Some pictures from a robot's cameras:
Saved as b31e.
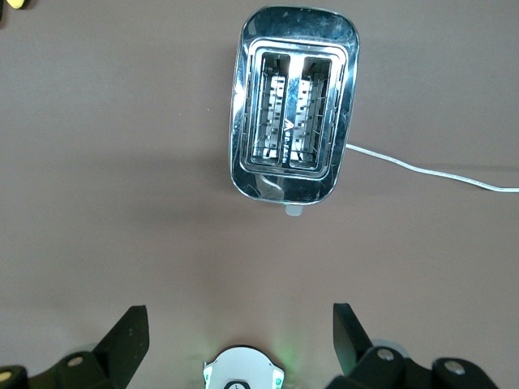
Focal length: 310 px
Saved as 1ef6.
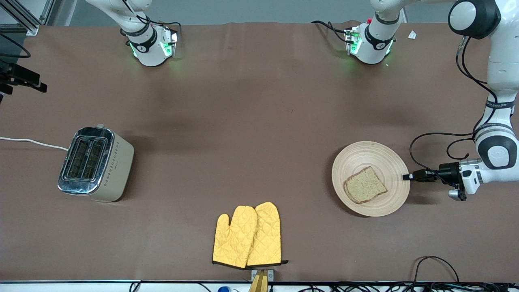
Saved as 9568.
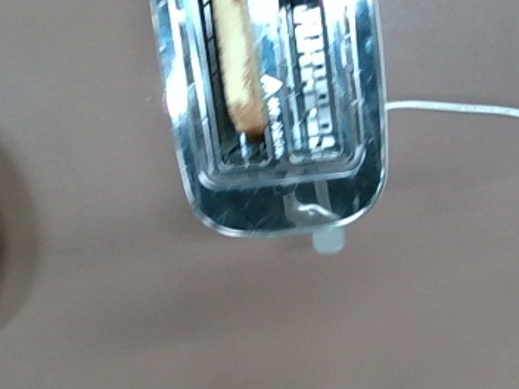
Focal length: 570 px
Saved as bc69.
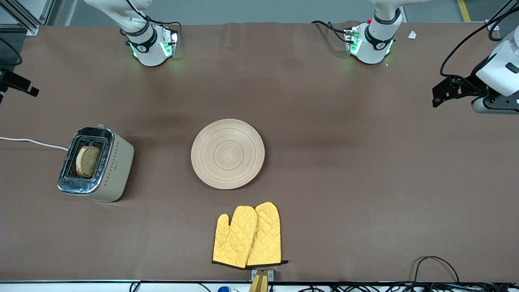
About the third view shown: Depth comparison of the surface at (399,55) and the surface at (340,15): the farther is the surface at (399,55).
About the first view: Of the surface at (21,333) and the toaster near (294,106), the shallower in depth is the toaster near (294,106).
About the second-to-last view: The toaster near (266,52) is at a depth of 40.2 cm.
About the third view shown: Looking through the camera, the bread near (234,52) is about 40.4 cm away.
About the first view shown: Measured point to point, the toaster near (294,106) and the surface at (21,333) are 83.9 cm apart.
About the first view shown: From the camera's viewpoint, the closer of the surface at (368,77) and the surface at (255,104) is the surface at (255,104).
